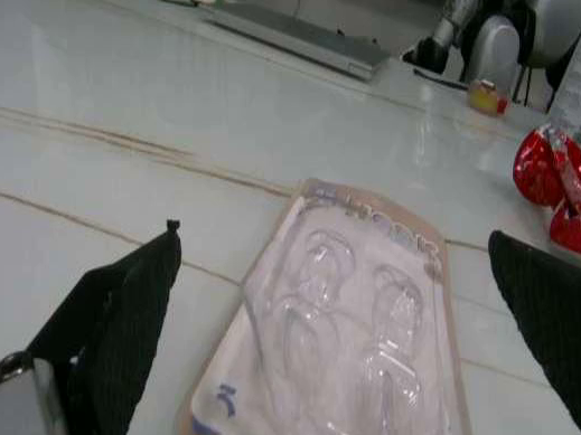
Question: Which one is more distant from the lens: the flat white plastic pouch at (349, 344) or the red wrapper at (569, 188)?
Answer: the red wrapper

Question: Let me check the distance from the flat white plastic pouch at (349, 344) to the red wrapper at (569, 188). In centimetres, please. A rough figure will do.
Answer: 23 centimetres

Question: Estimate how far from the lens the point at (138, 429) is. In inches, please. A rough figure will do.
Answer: 5 inches

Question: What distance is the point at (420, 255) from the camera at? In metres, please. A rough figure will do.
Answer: 0.24 metres

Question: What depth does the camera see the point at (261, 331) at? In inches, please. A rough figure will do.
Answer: 6 inches

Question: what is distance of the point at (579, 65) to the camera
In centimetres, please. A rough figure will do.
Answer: 47 centimetres

